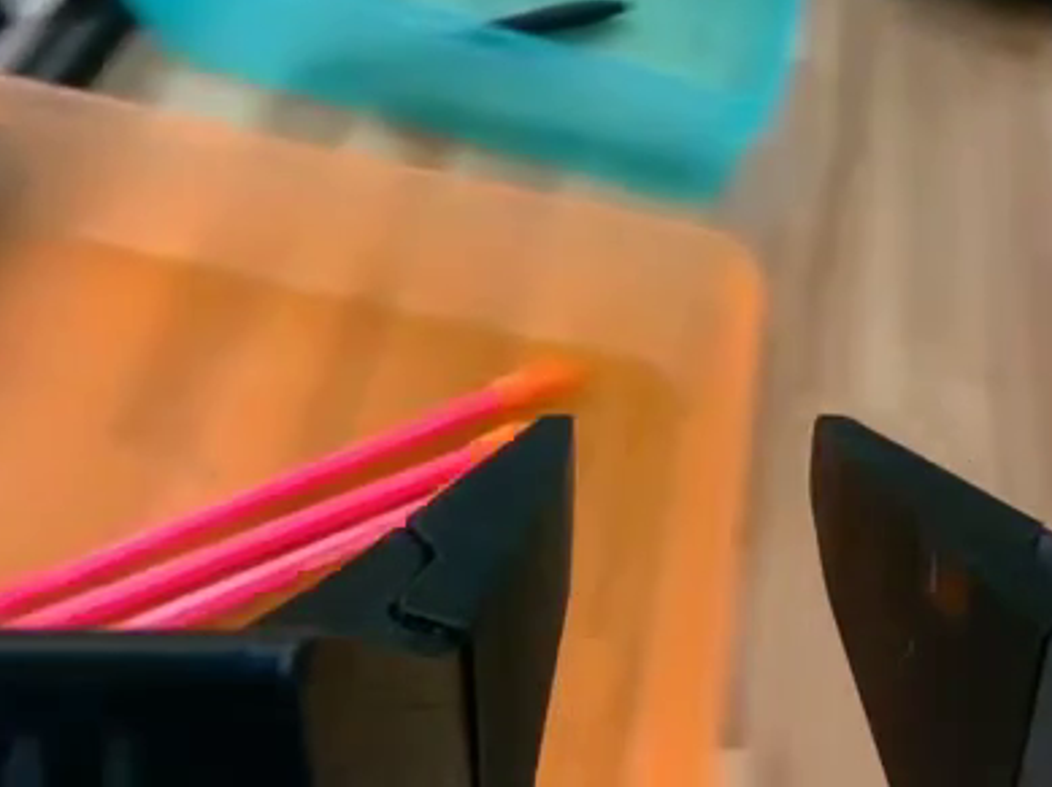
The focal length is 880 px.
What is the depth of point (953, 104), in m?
0.39
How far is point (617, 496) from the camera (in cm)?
27.7
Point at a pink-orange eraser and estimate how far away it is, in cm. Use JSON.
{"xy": [547, 379], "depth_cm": 29.1}
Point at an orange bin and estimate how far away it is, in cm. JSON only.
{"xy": [109, 301], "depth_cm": 28.7}
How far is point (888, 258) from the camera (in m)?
0.34
